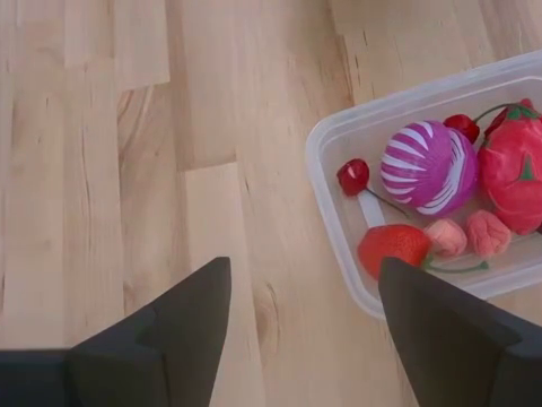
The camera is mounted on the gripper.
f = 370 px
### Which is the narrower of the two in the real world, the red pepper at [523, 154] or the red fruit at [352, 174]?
the red fruit

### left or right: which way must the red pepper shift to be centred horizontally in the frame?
left

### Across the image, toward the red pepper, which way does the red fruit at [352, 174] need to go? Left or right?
right

